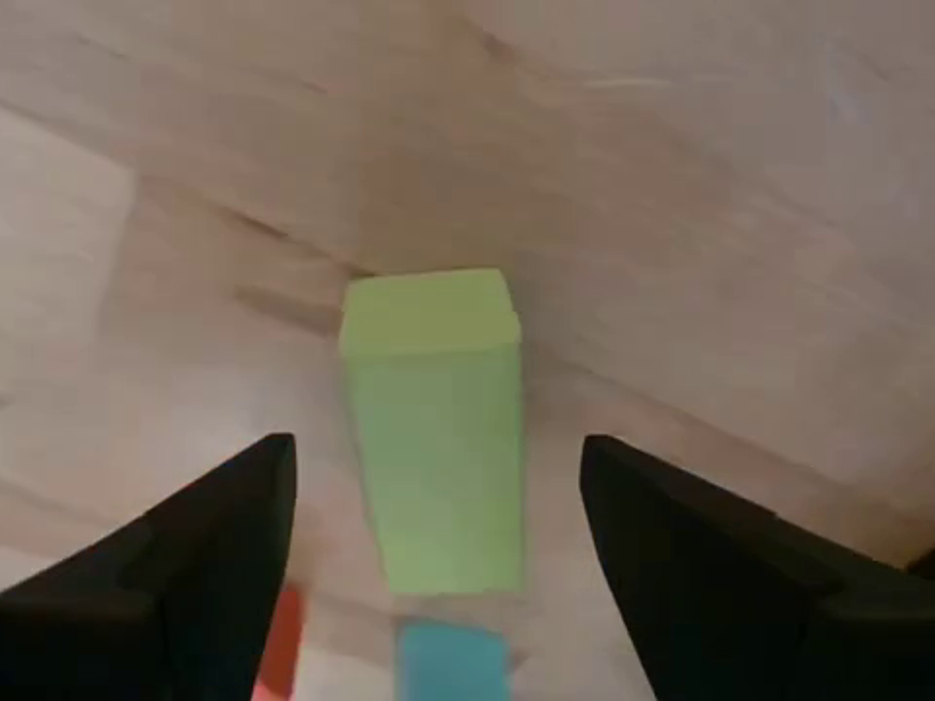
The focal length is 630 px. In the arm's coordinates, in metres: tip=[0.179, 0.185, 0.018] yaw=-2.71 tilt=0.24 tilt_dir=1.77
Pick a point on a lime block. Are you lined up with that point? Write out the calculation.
Lime block: pixel (435, 429)
Going straight down, the gripper lands at: (448, 448)
Gap right in the image ≈ -0.002 m
Gap up in the image ≈ 0.004 m
Image right, in the arm's axes = (cos(yaw), sin(yaw)) = (cos(-2.71), sin(-2.71)) = (-0.908, -0.418)
Image up, in the arm's axes = (-sin(yaw), cos(yaw)) = (0.418, -0.908)
Move = gap right × image right + gap up × image up = -0.002 × (-0.908, -0.418) + 0.004 × (0.418, -0.908) = (0.003, -0.003) m
New position = tip + move = (0.179, 0.185) + (0.003, -0.003) = (0.182, 0.182) m
Distance to move = √(0.003² + (-0.003)²) = 0.004 m
Lined up (within 0.02 m)? 0.004 < 0.02, so yes
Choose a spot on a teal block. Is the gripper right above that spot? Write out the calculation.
Teal block: pixel (447, 659)
Going straight down, the gripper lands at: (448, 448)
Gap right in the image ≈ 0.005 m
Gap up in the image ≈ -0.087 m
Image right, in the arm's axes = (cos(yaw), sin(yaw)) = (cos(-2.71), sin(-2.71)) = (-0.908, -0.418)
Image up, in the arm's axes = (-sin(yaw), cos(yaw)) = (0.418, -0.908)
Move = gap right × image right + gap up × image up = 0.005 × (-0.908, -0.418) + (-0.087) × (0.418, -0.908) = (-0.041, 0.077) m
New position = tip + move = (0.179, 0.185) + (-0.041, 0.077) = (0.138, 0.262) m
Distance to move = √((-0.041)² + 0.077²) = 0.087 m
Lined up (within 0.02 m)? 0.087 ≥ 0.02, so no
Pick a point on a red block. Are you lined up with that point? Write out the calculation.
Red block: pixel (285, 633)
Going straight down, the gripper lands at: (448, 448)
Gap right in the image ≈ -0.038 m
Gap up in the image ≈ -0.077 m
Image right, in the arm's axes = (cos(yaw), sin(yaw)) = (cos(-2.71), sin(-2.71)) = (-0.908, -0.418)
Image up, in the arm's axes = (-sin(yaw), cos(yaw)) = (0.418, -0.908)
Move = gap right × image right + gap up × image up = -0.038 × (-0.908, -0.418) + (-0.077) × (0.418, -0.908) = (0.002, 0.086) m
New position = tip + move = (0.179, 0.185) + (0.002, 0.086) = (0.181, 0.271) m
Distance to move = √(0.002² + 0.086²) = 0.086 m
Lined up (within 0.02 m)? 0.086 ≥ 0.02, so no
